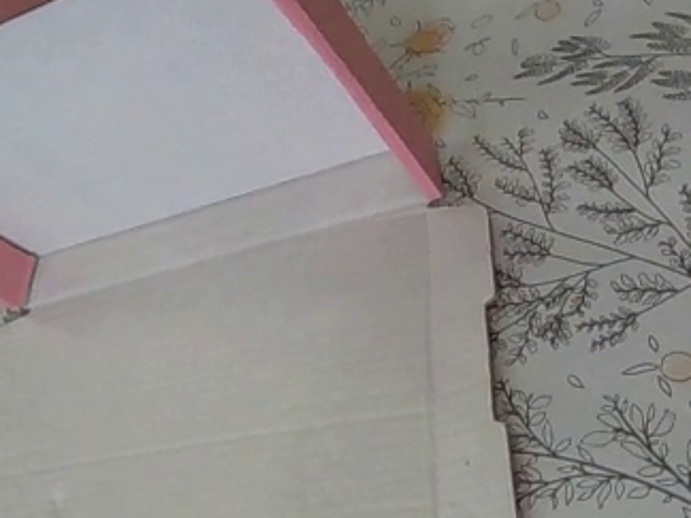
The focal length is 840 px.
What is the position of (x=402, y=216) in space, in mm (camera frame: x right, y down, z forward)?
(20, -15, 298)

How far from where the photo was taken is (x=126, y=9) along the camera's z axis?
242 millimetres

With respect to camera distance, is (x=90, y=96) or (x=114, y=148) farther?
(x=114, y=148)

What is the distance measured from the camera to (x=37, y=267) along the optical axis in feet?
1.247

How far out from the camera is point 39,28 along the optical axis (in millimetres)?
247

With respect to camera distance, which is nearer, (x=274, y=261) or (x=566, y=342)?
(x=566, y=342)

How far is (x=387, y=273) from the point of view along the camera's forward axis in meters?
0.289

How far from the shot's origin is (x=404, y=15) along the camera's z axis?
34.8 centimetres

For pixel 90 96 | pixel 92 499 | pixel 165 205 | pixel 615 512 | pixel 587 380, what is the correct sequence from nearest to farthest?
pixel 615 512
pixel 587 380
pixel 90 96
pixel 92 499
pixel 165 205

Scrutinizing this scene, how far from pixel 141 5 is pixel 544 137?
13.9 cm

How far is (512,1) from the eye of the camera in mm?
324

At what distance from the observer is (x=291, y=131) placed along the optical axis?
0.991ft

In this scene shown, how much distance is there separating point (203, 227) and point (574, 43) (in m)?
0.160

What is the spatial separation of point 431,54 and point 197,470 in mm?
181

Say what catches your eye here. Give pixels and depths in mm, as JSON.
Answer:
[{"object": "off-white lid panel", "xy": [229, 429], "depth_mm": 288}]

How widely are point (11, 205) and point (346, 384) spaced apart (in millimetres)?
167

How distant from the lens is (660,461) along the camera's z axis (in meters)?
0.221

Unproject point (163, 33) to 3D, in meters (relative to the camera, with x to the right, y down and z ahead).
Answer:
(-0.056, -0.069, 0.252)
